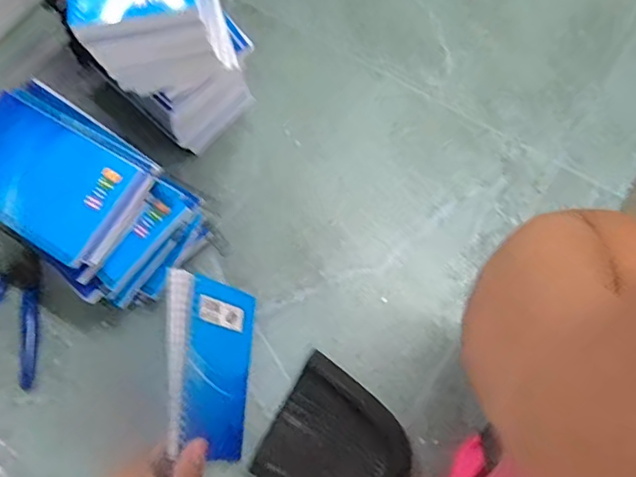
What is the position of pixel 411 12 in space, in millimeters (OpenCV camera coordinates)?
(96, -232, 560)

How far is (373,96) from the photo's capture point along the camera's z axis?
1.717ft

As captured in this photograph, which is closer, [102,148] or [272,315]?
[102,148]

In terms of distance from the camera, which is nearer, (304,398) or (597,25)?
(304,398)

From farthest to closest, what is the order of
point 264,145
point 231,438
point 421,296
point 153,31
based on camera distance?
point 264,145
point 421,296
point 231,438
point 153,31

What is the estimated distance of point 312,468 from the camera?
41.1 centimetres

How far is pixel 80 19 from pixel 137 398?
0.945ft

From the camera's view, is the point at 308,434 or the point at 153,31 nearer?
the point at 153,31

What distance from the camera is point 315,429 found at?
0.415m

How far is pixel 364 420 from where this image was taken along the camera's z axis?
0.410m

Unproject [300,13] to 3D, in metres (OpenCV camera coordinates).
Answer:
(-0.018, -0.233, 0.563)

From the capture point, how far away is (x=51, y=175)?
1.242ft

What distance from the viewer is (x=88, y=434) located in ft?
1.408

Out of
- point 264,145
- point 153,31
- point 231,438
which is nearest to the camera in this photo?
point 153,31

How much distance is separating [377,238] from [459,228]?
0.239 feet

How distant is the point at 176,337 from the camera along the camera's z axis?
0.380 metres

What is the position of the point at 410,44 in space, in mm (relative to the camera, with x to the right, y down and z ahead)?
(93, -195, 548)

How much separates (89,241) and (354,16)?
0.356 metres

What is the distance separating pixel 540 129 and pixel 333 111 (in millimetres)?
195

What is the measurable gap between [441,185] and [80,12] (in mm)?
318

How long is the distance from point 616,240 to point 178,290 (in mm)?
280

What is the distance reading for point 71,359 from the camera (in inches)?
17.81

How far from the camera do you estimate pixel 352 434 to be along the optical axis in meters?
0.410
